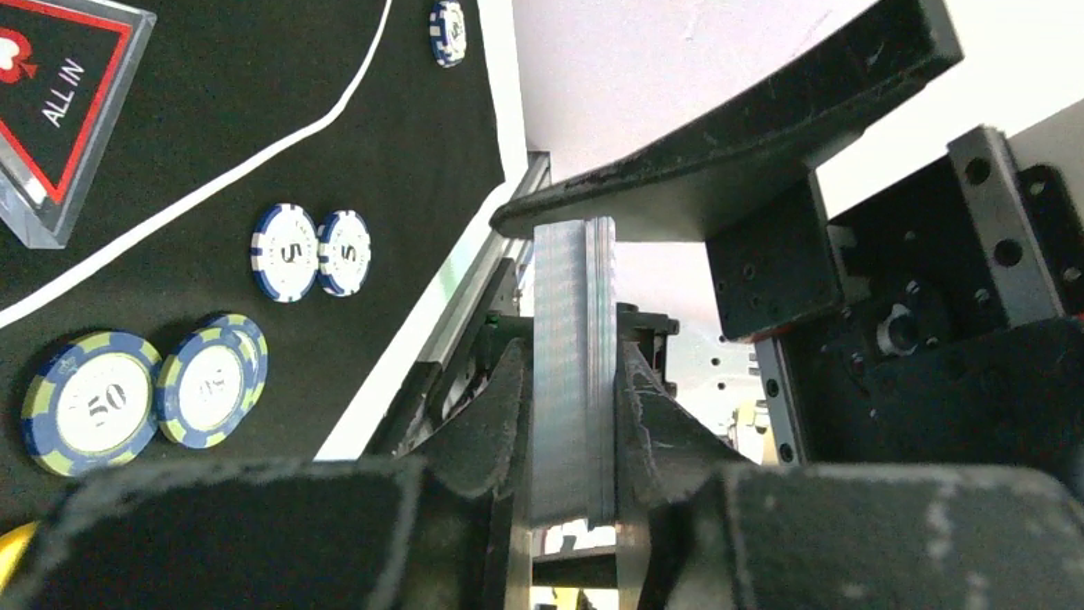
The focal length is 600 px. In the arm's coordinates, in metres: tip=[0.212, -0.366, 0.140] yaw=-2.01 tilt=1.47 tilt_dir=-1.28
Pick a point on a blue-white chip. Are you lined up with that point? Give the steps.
Blue-white chip: pixel (87, 417)
Spot straight below the gripper: (580, 350)
Error right in the picture ≈ -0.011 m
Error up in the picture ≈ -0.021 m
Picture right, in the arm's axes = (cos(yaw), sin(yaw)) = (cos(-2.01), sin(-2.01)) = (-0.425, -0.905)
Picture up, in the arm's axes = (-sin(yaw), cos(yaw)) = (0.905, -0.425)
Move = error right × picture right + error up × picture up = -0.011 × (-0.425, -0.905) + (-0.021) × (0.905, -0.425) = (-0.014, 0.019) m
Target = tip + move = (0.212, -0.366) + (-0.014, 0.019) = (0.198, -0.347) m
Distance to move = √((-0.014)² + 0.019²) = 0.024 m
Lined up (within 0.02 m)? 0.024 ≥ 0.02, so no
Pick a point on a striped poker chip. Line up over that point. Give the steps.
Striped poker chip: pixel (445, 21)
Spot straight below the gripper: (580, 350)
Error right in the picture ≈ 0.238 m, after correcting for the viewing angle (in raw pixels, the point is left of the landing spot)
Error up in the picture ≈ 0.145 m
Picture right, in the arm's axes = (cos(yaw), sin(yaw)) = (cos(-2.01), sin(-2.01)) = (-0.425, -0.905)
Picture up, in the arm's axes = (-sin(yaw), cos(yaw)) = (0.905, -0.425)
Move = error right × picture right + error up × picture up = 0.238 × (-0.425, -0.905) + 0.145 × (0.905, -0.425) = (0.030, -0.277) m
Target = tip + move = (0.212, -0.366) + (0.030, -0.277) = (0.242, -0.643) m
Distance to move = √(0.030² + (-0.277)²) = 0.279 m
Lined up to begin with (within 0.02 m)? 0.279 ≥ 0.02, so no
